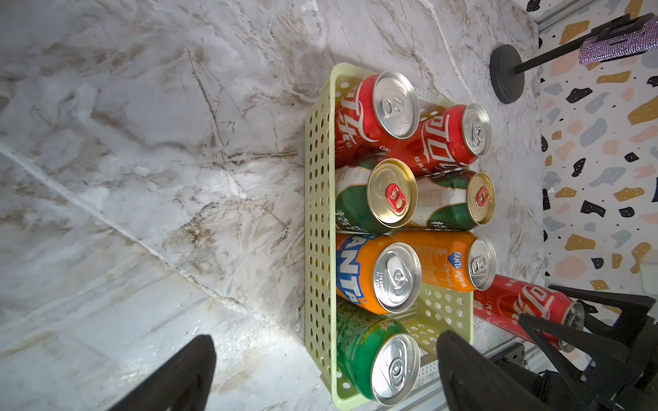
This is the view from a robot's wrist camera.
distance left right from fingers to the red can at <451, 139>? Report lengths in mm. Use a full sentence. To line the gripper up with the red can at <451, 139>, it needs to move 132mm right.
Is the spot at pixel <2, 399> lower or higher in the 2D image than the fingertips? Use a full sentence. The spot at pixel <2, 399> is lower in the 2D image.
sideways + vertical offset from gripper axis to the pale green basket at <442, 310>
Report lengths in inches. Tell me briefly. Move 6.5in right and 6.8in down.
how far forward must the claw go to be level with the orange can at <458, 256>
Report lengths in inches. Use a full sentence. To be level with the orange can at <458, 256>, the gripper must still advance 5.5in.
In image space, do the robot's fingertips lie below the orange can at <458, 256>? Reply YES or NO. YES.
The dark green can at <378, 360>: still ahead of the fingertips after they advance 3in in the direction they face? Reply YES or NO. NO
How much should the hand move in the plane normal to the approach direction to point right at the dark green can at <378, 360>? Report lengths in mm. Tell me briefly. It's 41mm right and 89mm down.
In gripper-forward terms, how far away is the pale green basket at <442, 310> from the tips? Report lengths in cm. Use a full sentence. Ignoring sideways offset, the pale green basket at <442, 310> is ahead of the fingertips along the gripper's axis by 17.3cm.
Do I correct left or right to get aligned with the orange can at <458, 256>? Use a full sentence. The lateral correction needed for the orange can at <458, 256> is to the right.
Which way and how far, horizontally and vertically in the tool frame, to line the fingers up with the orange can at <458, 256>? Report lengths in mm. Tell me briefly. It's 142mm right and 61mm down in the gripper's frame.
